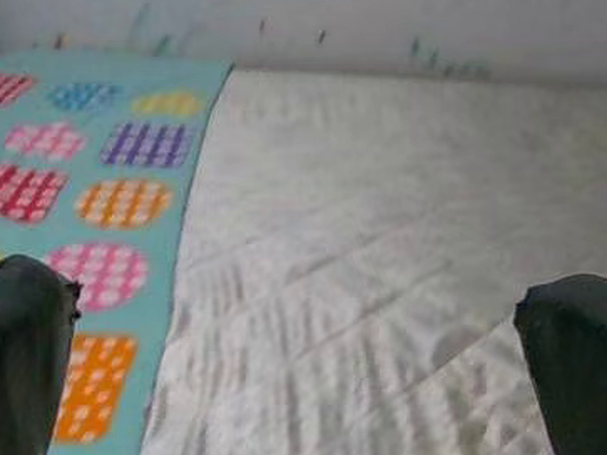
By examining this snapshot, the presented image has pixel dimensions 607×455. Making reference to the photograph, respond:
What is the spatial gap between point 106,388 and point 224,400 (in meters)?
0.109

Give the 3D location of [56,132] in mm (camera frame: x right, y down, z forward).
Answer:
(-382, -145, 1041)

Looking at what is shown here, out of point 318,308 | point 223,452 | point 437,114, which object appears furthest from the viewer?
point 437,114

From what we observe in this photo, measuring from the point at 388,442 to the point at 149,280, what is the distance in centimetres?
32.2

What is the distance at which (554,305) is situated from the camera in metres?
0.096

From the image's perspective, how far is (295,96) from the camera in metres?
1.263

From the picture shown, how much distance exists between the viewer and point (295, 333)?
2.284 ft

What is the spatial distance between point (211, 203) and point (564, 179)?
0.526m

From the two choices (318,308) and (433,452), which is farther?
(318,308)

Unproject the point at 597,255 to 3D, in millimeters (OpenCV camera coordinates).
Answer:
(360, 36, 875)

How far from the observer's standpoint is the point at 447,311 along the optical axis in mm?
749

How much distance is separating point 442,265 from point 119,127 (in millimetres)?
558

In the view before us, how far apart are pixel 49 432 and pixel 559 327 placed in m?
0.071

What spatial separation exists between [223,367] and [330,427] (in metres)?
0.119

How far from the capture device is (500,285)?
2.631ft

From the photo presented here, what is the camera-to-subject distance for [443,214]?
93.1cm

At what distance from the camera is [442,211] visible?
36.83 inches

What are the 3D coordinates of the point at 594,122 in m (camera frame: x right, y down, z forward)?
(0.506, -0.180, 1.258)

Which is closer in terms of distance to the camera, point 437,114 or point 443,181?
point 443,181

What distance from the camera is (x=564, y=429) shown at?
94mm

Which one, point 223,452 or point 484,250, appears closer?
point 223,452

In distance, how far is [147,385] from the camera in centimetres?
61.3

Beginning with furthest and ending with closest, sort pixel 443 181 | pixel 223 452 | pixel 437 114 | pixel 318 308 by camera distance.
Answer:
pixel 437 114, pixel 443 181, pixel 318 308, pixel 223 452
